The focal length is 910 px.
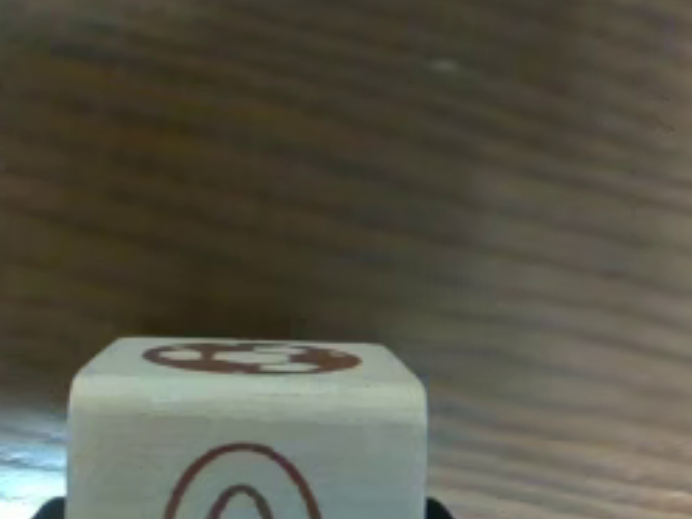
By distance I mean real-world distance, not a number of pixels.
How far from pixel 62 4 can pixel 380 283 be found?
52 mm

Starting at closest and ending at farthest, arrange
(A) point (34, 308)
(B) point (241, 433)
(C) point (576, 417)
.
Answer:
(B) point (241, 433) < (A) point (34, 308) < (C) point (576, 417)

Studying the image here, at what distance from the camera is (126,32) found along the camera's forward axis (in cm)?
10.2

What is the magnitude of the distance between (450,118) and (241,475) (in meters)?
0.057

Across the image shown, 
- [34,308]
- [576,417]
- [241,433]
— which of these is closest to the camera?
[241,433]

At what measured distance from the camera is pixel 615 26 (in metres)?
0.118

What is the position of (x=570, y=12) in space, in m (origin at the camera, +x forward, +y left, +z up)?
(0.116, -0.028, 0.031)

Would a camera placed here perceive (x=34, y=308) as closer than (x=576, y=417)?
Yes

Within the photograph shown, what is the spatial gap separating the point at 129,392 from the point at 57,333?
0.036m

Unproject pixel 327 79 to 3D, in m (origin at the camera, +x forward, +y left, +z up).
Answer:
(0.110, 0.003, 0.022)

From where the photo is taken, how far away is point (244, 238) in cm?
11.1

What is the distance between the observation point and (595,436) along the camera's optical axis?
131mm

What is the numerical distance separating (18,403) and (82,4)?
0.160 feet

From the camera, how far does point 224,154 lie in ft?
0.356

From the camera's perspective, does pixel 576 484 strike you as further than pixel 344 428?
Yes

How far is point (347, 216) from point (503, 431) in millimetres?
37

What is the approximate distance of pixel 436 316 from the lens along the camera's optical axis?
0.395ft

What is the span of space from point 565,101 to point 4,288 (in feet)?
0.242

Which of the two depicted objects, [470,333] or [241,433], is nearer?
[241,433]

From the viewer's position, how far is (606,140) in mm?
122

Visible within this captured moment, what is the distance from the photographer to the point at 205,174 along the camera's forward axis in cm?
10.8

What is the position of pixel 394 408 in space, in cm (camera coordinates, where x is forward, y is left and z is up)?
(7.8, -0.4, -1.3)

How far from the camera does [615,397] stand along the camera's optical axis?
13.0 centimetres
